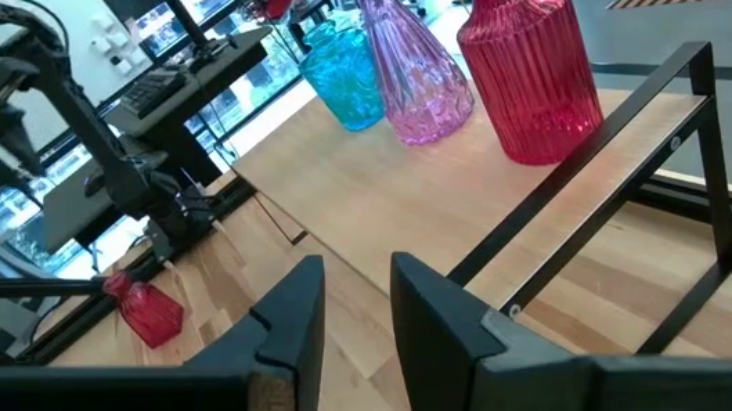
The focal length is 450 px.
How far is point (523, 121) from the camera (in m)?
0.26
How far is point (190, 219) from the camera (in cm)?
78.8
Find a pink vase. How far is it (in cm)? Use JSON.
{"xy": [519, 38], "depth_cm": 22.5}
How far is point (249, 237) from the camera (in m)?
0.71
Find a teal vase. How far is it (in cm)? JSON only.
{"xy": [338, 71], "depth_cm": 40.3}
